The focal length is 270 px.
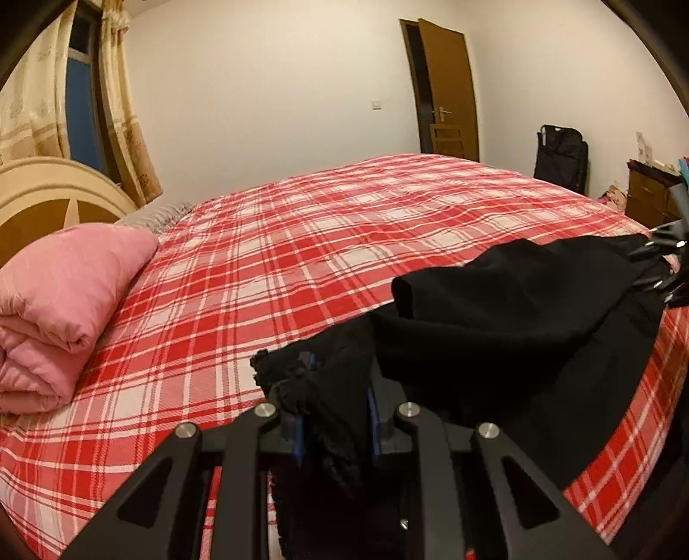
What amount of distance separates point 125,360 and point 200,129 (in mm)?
2103

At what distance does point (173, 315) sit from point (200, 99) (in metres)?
2.12

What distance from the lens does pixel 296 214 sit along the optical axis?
0.64m

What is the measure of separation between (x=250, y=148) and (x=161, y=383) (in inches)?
83.24

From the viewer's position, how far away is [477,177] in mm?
792

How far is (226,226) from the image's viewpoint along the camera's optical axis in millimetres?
672

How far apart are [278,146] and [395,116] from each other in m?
1.17

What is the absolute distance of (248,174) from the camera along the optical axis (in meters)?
1.93

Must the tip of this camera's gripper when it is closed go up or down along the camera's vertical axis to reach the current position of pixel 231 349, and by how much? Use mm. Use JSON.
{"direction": "down", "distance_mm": 25}

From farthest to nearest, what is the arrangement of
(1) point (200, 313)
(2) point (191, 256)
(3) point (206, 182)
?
(3) point (206, 182) → (2) point (191, 256) → (1) point (200, 313)

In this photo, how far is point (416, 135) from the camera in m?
2.22

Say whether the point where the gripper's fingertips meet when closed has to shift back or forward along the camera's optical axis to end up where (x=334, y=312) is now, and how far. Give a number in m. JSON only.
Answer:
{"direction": "forward", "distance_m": 0.164}

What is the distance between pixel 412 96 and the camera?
6.535 feet

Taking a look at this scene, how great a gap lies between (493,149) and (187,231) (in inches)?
123.87

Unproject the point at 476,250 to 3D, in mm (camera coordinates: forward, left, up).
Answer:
(375, -224, 69)

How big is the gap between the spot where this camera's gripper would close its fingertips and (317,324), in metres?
0.15

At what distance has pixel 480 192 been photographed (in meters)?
0.61

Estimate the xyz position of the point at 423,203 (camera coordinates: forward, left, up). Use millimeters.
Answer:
(594, -214, 222)

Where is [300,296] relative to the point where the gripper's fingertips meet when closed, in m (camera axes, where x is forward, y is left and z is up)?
(0.203, 0.046, 0.032)

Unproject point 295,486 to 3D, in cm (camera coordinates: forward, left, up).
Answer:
(9.0, 1.8, -8.3)

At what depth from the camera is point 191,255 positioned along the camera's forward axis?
0.52 m

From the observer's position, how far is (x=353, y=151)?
2.13 metres

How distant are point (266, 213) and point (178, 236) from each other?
0.30 metres

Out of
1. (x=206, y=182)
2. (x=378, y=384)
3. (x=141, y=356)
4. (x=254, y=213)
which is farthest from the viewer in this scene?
(x=206, y=182)

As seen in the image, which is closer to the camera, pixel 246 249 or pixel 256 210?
pixel 246 249

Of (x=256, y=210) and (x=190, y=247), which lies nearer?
(x=190, y=247)

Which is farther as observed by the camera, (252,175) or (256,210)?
(252,175)
